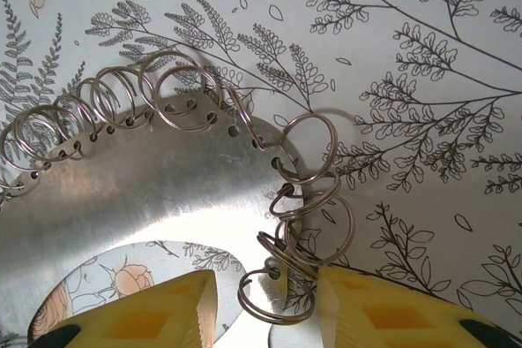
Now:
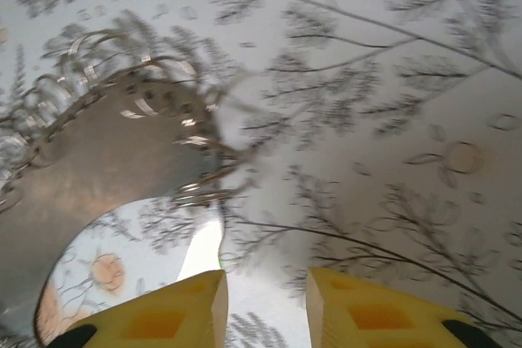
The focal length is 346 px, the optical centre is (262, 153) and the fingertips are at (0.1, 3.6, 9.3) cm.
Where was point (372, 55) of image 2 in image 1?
[495, 98]
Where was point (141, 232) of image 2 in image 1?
[183, 248]
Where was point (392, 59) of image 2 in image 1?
[520, 107]
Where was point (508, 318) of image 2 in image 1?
out of view
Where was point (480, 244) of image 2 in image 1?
out of view
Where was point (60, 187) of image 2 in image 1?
[90, 184]
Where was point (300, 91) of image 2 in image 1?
[400, 124]
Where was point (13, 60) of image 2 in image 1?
[49, 30]
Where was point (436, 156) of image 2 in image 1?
out of view
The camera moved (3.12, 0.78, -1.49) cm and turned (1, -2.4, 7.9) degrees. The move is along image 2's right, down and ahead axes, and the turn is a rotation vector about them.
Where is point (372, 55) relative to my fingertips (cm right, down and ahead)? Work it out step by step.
Match in image 1: (495, 98)
Lens distortion: small
Without the rotation = (495, 98) rotated by (-1, 2.4, -7.9) degrees = (506, 69)
Parallax in x = 506 - 372 = 134 px
Pixels from centre = 506 - 262 = 244 px
Depth = (focal length * move right - pixels from centre * move ahead) / parallax = (346 * 3.12 - 244 * (-1.49)) / 134 = (1079.52 - (-363.56)) / 134 = 1443.08 / 134 = 10.8 cm
Right of the camera = (x - centre x) * depth / focal length = (372 - 262) * 10.8 / 346 = 3.4 cm
Down from the camera = (y - centre y) * depth / focal length = (55 - 153) * 10.8 / 346 = -3.1 cm
Offset = (right, down, depth) - fingertips = (3.4, -3.1, 10.8) - (0.1, 3.6, 9.3) = (3.3, -6.7, 1.5) cm
Between the fingers? no
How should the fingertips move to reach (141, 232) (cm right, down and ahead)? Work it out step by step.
Match in image 1: (183, 248)
Lens distortion: small
Without the rotation = (183, 248) rotated by (-1, 2.4, -7.9) degrees = (212, 263)
Parallax in x = 212 - 141 = 71 px
Pixels from centre = 212 - 262 = -50 px
Depth = (focal length * move right - pixels from centre * move ahead) / parallax = (346 * 3.12 - (-50) * (-1.49)) / 71 = (1079.52 - 74.5) / 71 = 1005.02 / 71 = 14.2 cm
Right of the camera = (x - centre x) * depth / focal length = (141 - 262) * 14.2 / 346 = -5.0 cm
Down from the camera = (y - centre y) * depth / focal length = (232 - 153) * 14.2 / 346 = 3.2 cm
Offset = (right, down, depth) - fingertips = (-5.0, 3.2, 14.2) - (0.1, 3.6, 9.3) = (-5.1, -0.4, 4.9) cm
Between the fingers? no
